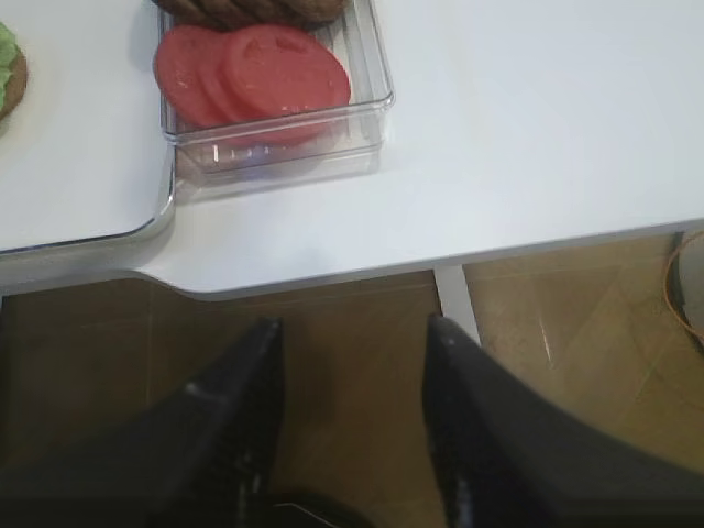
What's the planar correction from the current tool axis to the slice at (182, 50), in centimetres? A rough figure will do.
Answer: 10 centimetres left / 6 centimetres up
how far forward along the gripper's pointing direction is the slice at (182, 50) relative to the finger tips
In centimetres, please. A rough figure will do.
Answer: approx. 24 centimetres
